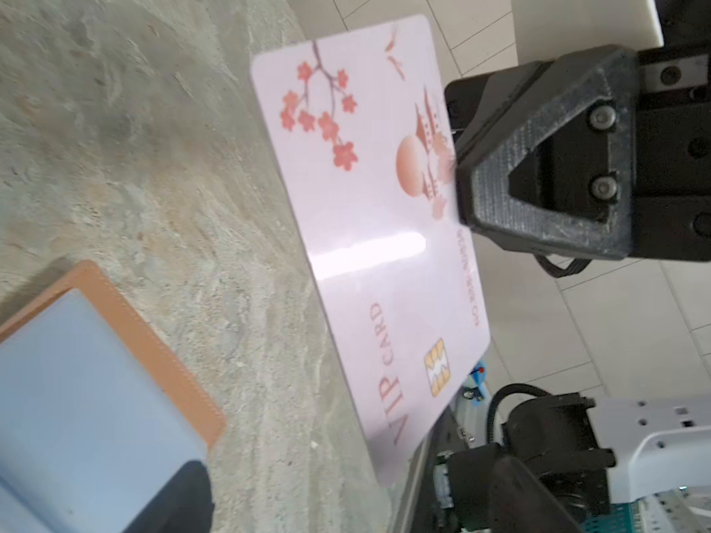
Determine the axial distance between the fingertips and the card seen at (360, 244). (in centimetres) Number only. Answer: 1.9
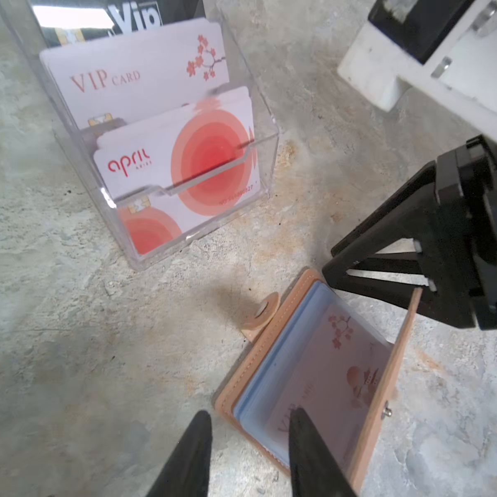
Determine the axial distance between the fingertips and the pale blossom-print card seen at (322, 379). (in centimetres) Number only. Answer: 6.0
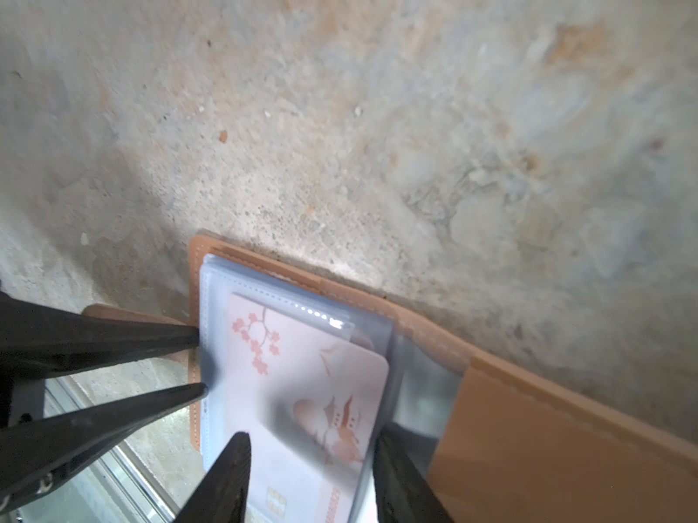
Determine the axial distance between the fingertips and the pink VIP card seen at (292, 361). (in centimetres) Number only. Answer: 1.6
